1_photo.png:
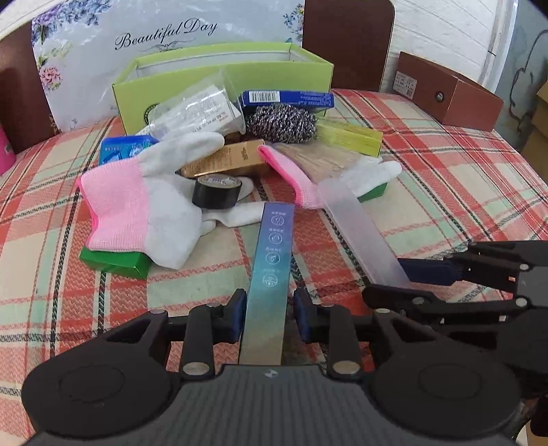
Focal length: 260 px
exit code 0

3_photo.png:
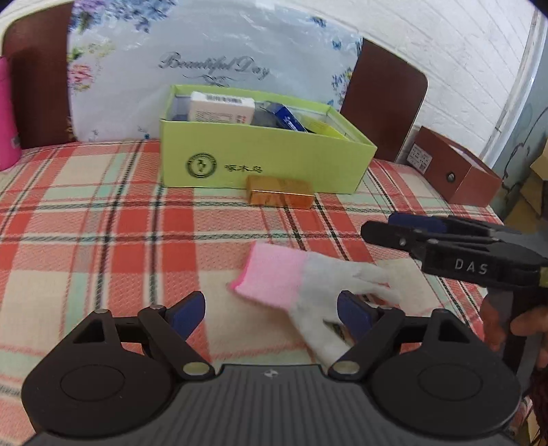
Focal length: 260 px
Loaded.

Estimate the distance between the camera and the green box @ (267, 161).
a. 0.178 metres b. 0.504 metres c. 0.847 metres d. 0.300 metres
d.
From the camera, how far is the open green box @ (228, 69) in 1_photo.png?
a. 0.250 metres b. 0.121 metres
a.
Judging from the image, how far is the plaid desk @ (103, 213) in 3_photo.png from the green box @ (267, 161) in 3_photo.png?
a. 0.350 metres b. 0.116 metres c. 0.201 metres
c.
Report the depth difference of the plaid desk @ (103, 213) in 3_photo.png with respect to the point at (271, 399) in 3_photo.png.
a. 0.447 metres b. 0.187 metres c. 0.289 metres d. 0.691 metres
b.
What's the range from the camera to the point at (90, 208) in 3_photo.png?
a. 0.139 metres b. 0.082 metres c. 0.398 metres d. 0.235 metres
d.
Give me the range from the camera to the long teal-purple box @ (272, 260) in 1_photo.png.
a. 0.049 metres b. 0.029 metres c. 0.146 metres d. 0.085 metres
c.
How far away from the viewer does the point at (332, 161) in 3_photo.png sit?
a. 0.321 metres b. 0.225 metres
a.
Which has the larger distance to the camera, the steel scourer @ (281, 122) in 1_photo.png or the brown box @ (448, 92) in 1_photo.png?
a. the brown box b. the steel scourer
a.
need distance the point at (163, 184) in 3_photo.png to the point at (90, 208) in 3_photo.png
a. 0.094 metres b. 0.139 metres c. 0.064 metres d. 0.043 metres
a.
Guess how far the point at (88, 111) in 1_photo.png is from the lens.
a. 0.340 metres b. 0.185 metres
a.
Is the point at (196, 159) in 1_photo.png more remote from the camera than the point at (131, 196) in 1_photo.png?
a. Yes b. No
a.
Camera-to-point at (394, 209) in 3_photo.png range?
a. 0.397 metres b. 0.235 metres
a.
